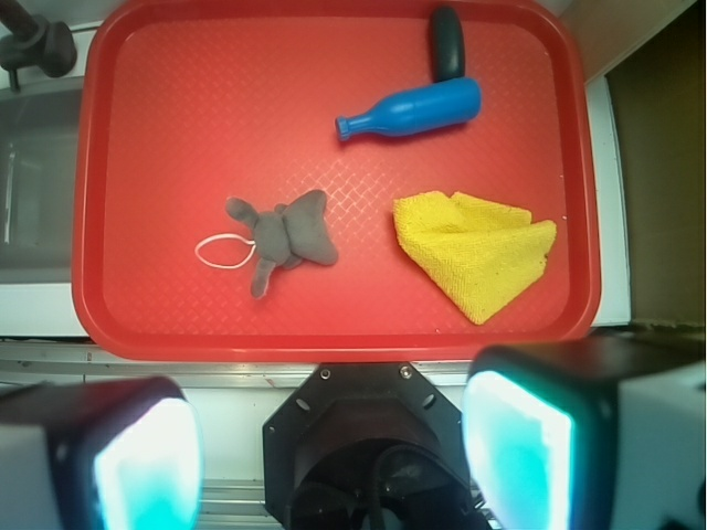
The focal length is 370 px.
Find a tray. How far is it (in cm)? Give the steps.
Position in the image: (167, 88)
Opposite edges: (76, 181), (592, 181)
Size in the image = 592 - 76 = 516 px
True size ≈ 41.4 cm
Depth = focal length · true size / size in the image = 370 · 41.4 / 516 = 29.7 cm
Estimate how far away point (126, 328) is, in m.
0.28
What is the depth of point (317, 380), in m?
0.27
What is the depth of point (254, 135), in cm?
29.4
